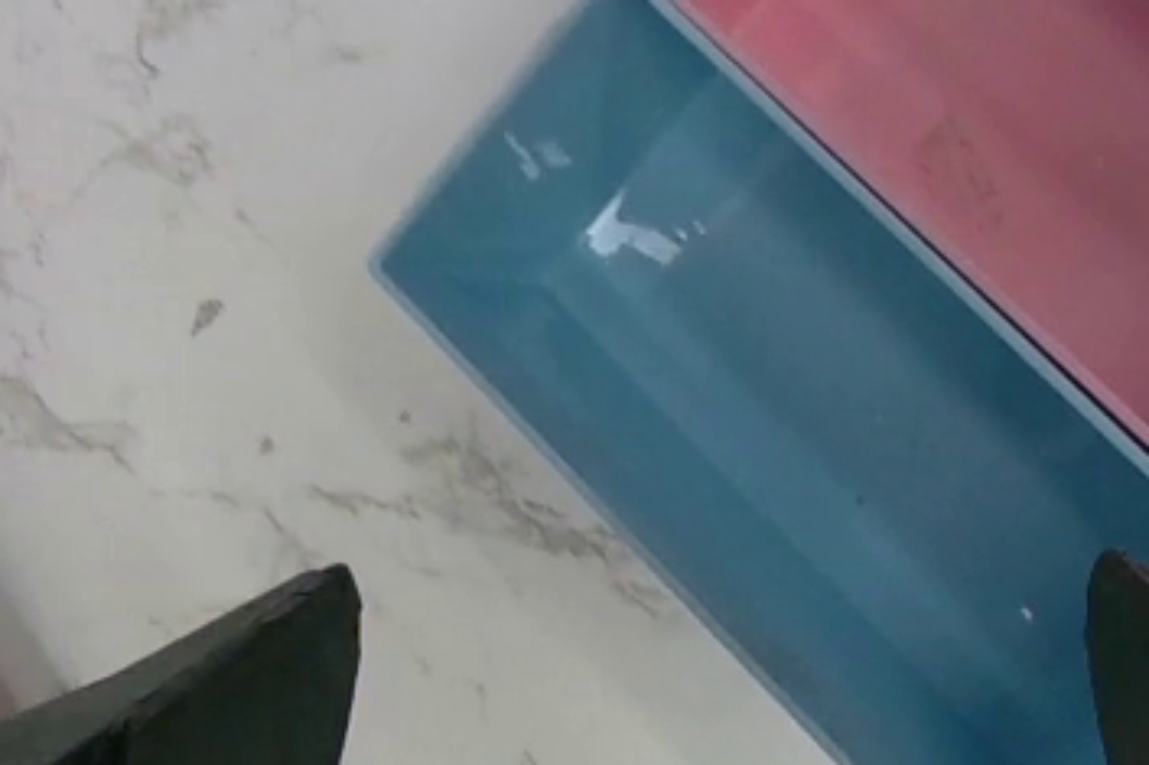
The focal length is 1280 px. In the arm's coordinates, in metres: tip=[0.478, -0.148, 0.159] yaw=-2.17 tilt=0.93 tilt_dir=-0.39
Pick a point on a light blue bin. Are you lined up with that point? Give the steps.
Light blue bin: at (877, 496)
Going straight down, the gripper lands at: (896, 528)
Offset right in the picture ≈ -0.005 m
Offset up in the picture ≈ 0.007 m
Picture right, in the arm's axes = (cos(yaw), sin(yaw)) = (cos(-2.17), sin(-2.17)) = (-0.564, -0.826)
Picture up, in the arm's axes = (-sin(yaw), cos(yaw)) = (0.826, -0.564)
Move = offset right · picture right + offset up · picture up = -0.005 · (-0.564, -0.826) + 0.007 · (0.826, -0.564) = (0.009, 0.000) m
Target = tip + move = (0.478, -0.148) + (0.009, 0.000) = (0.487, -0.148) m
Distance to move = √(0.009² + 0.000²) = 0.009 m
Lined up (within 0.02 m)? 0.009 < 0.02, so yes
